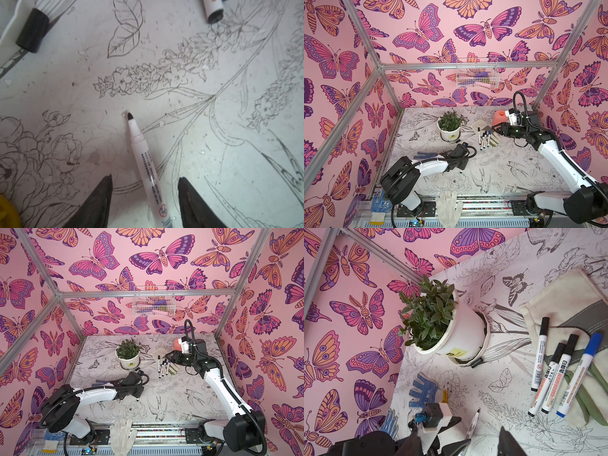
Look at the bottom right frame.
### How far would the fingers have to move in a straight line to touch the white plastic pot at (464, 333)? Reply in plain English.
277 millimeters in a straight line.

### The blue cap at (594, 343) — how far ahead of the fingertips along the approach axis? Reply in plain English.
Close to 160 millimeters.

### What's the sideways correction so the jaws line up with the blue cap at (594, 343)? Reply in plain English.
Just about 218 millimeters right.

